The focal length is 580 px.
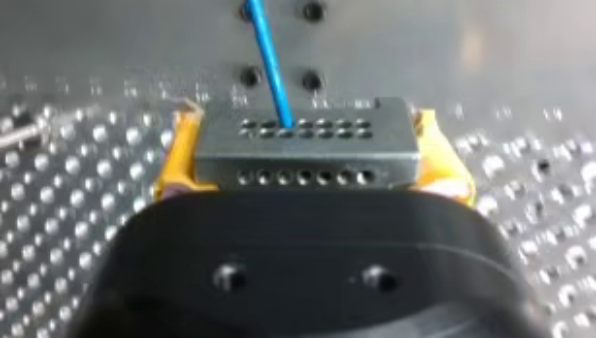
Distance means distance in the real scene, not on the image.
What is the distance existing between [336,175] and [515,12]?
0.155 m

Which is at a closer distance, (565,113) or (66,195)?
(565,113)

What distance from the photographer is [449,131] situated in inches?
10.28

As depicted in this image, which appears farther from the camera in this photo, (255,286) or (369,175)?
(369,175)

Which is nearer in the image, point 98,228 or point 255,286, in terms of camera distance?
point 255,286

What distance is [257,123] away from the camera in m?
0.132

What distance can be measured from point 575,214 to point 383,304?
21.7 centimetres

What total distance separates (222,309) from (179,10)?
229 mm

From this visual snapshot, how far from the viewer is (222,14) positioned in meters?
0.271

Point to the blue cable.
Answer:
(264,33)

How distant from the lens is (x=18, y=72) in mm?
312

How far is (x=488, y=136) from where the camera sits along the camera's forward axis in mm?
258

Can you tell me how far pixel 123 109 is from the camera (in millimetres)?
302

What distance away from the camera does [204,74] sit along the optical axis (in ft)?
0.930

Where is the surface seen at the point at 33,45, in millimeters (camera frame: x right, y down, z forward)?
(-138, -64, 304)

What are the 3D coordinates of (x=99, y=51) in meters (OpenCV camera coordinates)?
(-0.100, -0.060, 0.295)

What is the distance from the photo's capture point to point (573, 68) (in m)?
0.240

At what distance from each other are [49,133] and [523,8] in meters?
0.246

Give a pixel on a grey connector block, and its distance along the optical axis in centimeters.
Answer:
[303,136], 12.9 centimeters
